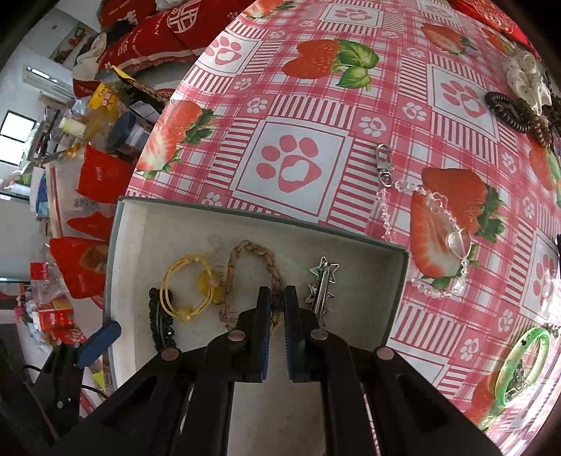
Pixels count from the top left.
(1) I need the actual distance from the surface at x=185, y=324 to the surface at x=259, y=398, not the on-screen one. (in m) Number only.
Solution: 0.082
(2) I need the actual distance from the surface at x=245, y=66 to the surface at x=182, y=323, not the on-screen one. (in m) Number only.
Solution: 0.255
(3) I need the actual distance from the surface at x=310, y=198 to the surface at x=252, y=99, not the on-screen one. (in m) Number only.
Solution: 0.111
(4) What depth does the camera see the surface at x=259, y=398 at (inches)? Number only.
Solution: 5.1
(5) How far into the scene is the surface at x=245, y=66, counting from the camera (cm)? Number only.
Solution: 17.4
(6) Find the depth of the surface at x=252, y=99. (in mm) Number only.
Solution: 164
